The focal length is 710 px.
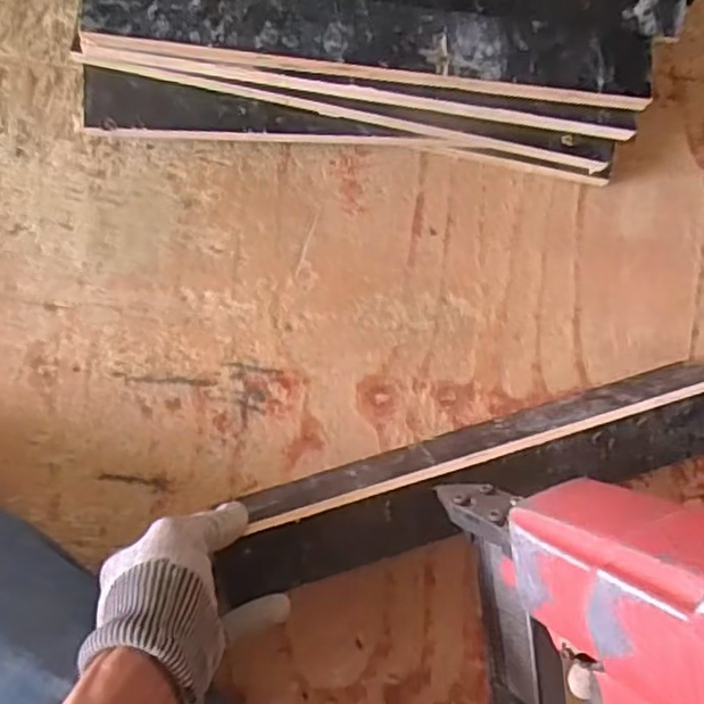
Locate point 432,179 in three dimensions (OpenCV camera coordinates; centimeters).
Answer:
(6.0, -12.9, 54.7)

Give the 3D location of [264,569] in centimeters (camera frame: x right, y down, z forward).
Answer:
(-5.5, 13.7, 43.7)

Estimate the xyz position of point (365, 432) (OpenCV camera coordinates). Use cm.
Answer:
(1.0, 5.9, 51.5)

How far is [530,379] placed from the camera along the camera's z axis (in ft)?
1.779

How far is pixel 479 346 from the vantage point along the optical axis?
21.15 inches

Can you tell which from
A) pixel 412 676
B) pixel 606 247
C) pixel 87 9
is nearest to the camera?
pixel 87 9

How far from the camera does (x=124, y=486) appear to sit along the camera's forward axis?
0.484m

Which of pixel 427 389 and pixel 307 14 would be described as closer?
pixel 307 14

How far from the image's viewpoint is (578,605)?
296mm

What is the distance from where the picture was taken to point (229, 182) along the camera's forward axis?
0.522 meters

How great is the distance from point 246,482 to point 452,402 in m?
0.163

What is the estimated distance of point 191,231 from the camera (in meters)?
0.513

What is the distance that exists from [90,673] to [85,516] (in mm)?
172

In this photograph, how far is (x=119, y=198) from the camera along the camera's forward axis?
0.511 meters

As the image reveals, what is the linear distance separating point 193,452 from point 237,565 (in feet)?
0.314

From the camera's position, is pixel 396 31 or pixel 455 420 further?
pixel 455 420

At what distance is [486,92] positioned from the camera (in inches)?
19.52

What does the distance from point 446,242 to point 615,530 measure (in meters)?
0.295

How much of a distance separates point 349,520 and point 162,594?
13.5 centimetres

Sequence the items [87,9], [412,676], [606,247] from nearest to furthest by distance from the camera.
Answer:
1. [87,9]
2. [412,676]
3. [606,247]

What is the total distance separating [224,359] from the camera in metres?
0.505

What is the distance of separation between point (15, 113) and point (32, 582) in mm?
328

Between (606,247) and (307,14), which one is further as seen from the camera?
(606,247)
